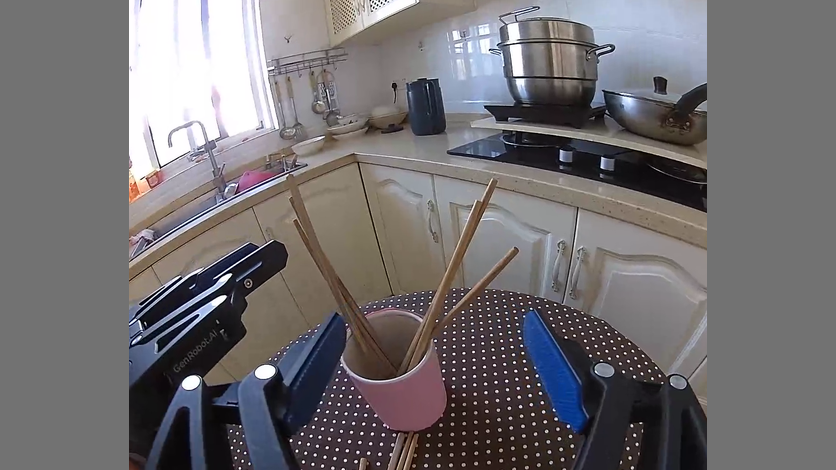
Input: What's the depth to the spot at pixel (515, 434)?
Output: 21.9 cm
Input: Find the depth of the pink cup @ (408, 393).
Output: 20.4 cm
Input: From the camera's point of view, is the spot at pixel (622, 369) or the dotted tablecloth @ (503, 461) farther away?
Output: the spot at pixel (622, 369)
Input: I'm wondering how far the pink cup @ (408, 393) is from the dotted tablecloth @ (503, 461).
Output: 12.3 cm
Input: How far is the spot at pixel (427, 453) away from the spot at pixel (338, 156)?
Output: 99.7 cm
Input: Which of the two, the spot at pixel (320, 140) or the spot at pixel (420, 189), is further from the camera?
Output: the spot at pixel (320, 140)
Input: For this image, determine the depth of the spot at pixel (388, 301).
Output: 43.1 cm
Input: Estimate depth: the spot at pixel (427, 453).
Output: 22.0 cm
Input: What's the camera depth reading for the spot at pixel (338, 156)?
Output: 101.9 cm
